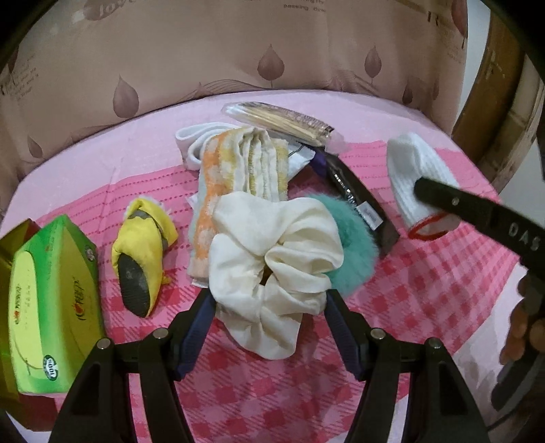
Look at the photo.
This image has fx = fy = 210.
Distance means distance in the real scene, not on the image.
Query: How distant is the spot at column 375, row 317 from the spot at column 316, row 310? Roughly is fine. Tell me briefly.
Result: roughly 0.07 meters
Query: How much further away from here is the spot at column 375, row 317 than the spot at column 316, row 310? Roughly is fine. Tell me briefly.
Result: Roughly 0.03 meters.
Query: From this vantage point, how far off is the spot at column 371, row 143? Roughly is fine. Tell me briefly.
Result: About 0.27 meters.
